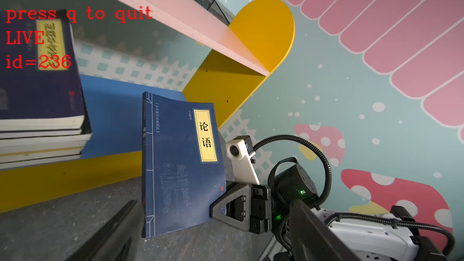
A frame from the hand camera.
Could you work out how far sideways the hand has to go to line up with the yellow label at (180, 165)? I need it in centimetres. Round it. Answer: left 5
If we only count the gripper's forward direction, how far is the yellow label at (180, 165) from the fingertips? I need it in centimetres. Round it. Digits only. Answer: 13
